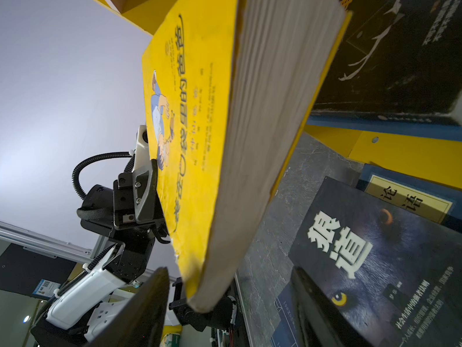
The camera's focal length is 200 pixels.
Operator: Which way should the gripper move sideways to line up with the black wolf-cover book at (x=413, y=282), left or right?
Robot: right
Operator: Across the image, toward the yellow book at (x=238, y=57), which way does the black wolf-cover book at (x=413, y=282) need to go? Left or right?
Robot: left
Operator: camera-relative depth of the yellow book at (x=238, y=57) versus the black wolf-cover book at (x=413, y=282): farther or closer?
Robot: closer
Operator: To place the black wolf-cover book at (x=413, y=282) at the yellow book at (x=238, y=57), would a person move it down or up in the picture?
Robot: up
